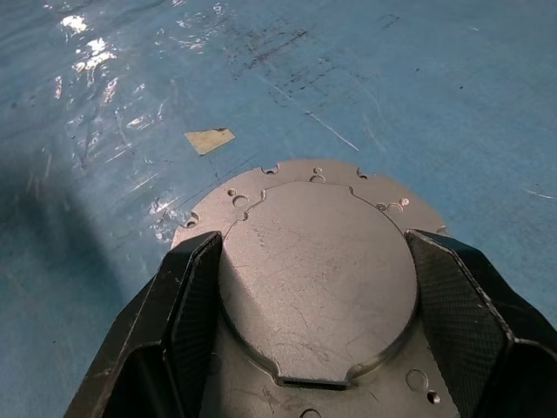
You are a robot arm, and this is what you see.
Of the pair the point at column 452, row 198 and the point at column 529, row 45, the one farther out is the point at column 529, row 45.
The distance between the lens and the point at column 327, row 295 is 0.087 m.
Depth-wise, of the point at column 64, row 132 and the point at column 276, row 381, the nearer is the point at column 276, row 381.
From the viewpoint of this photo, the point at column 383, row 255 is 0.094 m away.
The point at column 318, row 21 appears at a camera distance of 0.267 m.
